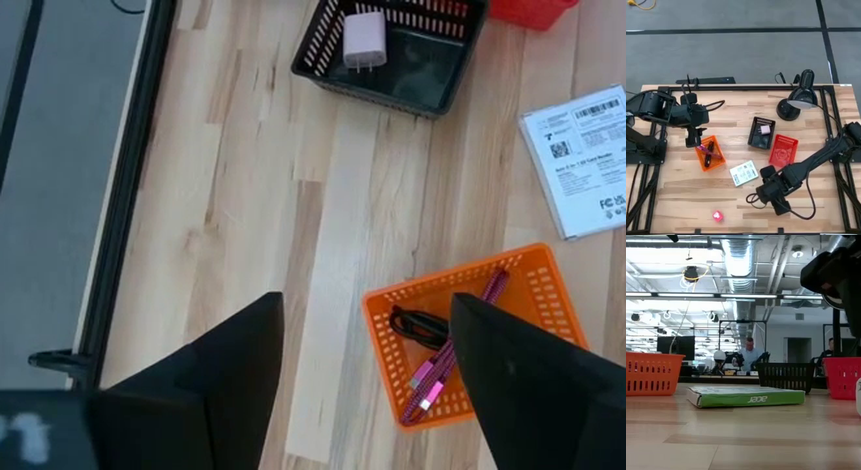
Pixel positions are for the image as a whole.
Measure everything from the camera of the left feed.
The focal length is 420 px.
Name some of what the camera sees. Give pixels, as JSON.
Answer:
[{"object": "black cord", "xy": [421, 325]}]

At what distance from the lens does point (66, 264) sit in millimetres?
1645

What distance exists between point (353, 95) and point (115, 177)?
11.37 inches

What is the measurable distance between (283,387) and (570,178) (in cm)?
32.9

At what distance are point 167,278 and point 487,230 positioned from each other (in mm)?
339

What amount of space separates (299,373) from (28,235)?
5.675ft

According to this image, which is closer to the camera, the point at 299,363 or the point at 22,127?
the point at 299,363

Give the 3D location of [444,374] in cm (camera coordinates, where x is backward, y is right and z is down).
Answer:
(-33.2, 10.5, 11.2)

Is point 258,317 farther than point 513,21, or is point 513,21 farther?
point 513,21

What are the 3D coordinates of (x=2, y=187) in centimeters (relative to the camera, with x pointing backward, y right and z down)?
(-180.6, -129.6, -19.8)

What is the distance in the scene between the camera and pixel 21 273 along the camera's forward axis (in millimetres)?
1705

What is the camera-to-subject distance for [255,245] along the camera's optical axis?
1.475 feet

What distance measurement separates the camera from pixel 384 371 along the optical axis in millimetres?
337

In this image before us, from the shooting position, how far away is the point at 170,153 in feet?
1.637

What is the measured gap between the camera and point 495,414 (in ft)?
0.263

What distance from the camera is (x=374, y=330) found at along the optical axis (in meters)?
0.348

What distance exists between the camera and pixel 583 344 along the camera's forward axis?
0.301m

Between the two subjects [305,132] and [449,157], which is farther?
[305,132]
